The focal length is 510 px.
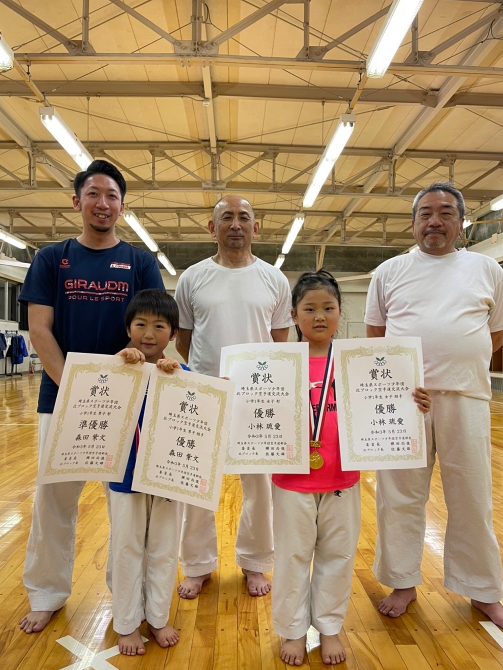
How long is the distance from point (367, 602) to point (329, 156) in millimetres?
5230

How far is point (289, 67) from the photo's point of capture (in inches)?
199

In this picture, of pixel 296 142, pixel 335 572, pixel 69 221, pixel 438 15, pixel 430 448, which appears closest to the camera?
pixel 335 572

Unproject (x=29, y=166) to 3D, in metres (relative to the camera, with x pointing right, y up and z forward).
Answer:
(-3.71, 2.81, 8.61)

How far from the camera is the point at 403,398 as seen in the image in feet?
5.53

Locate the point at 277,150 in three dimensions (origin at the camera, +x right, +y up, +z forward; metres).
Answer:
(0.42, 3.04, 8.49)

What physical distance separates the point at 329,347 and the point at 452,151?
326 inches

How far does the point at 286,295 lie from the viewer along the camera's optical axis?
2258 millimetres

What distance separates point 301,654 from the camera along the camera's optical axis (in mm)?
1575

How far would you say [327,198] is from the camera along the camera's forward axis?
11.6 meters

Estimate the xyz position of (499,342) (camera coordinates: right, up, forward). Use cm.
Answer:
(104, -3, 214)

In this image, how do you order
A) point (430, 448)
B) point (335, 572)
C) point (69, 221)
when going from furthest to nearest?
point (69, 221)
point (430, 448)
point (335, 572)

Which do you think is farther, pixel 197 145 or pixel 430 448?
pixel 197 145

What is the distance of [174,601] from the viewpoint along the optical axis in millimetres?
1996

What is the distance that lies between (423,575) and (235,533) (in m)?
1.02

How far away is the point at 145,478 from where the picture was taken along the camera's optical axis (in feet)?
5.17

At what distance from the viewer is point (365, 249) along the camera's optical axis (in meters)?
16.4

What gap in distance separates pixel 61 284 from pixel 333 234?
12.5m

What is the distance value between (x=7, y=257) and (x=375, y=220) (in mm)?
9890

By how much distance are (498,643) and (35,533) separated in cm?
164

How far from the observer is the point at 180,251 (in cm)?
1613

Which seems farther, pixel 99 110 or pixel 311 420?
pixel 99 110

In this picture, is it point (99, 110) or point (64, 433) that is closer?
point (64, 433)
